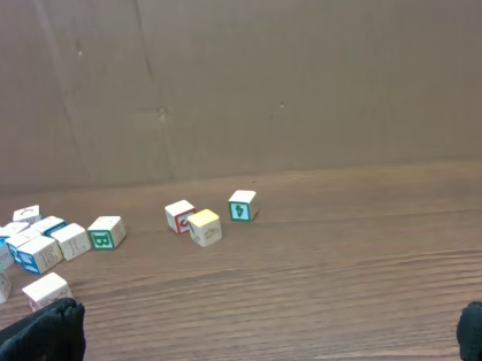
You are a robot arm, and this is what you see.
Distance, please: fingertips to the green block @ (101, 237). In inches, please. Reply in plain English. The straight-line distance between the gripper tips and the green block @ (101, 237) is 16.8 in.
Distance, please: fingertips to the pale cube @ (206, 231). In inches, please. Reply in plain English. The straight-line distance between the gripper tips and the pale cube @ (206, 231) is 14.4 in.
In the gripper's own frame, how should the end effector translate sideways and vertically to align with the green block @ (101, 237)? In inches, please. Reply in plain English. Aligning the claw with the green block @ (101, 237) in the tool frame takes 8.8 in to the left and 7.1 in down.
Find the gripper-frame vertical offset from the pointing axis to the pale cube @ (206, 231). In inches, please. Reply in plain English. In the gripper's frame, the vertical correction needed to align with the pale cube @ (206, 231) is 6.7 in down.
